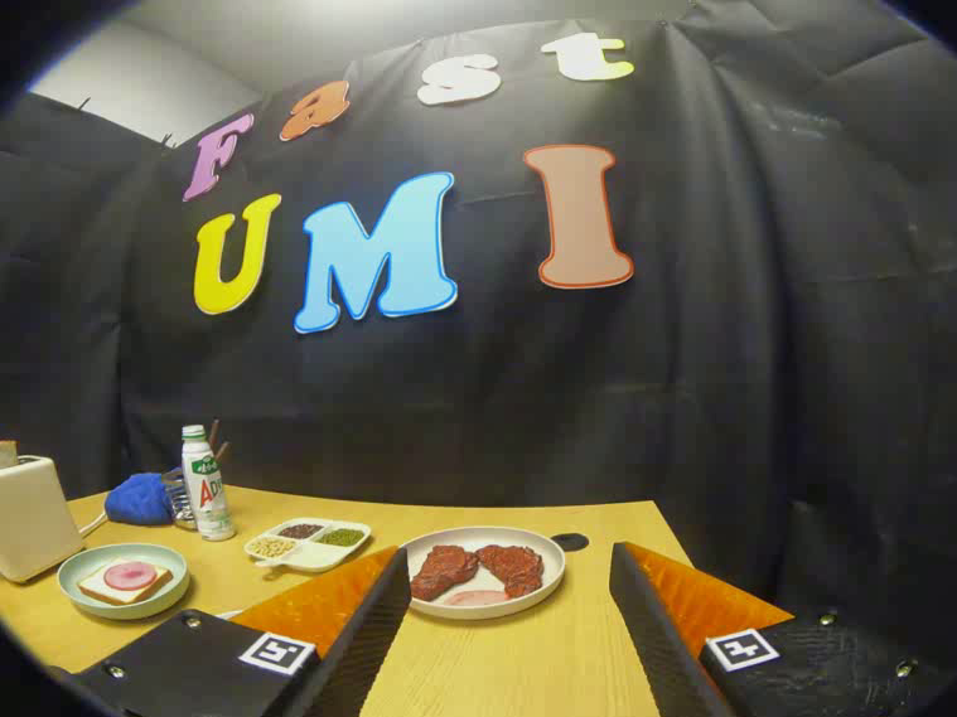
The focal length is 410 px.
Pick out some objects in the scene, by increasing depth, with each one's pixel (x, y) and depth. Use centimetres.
brown steak: [520, 570], 39.5 cm
brown steak: [445, 566], 41.0 cm
divided white tray: [312, 556], 44.8 cm
white bottle: [203, 478], 47.0 cm
white plate: [473, 539], 49.4 cm
blue letter M: [406, 237], 66.6 cm
yellow letter U: [213, 296], 77.6 cm

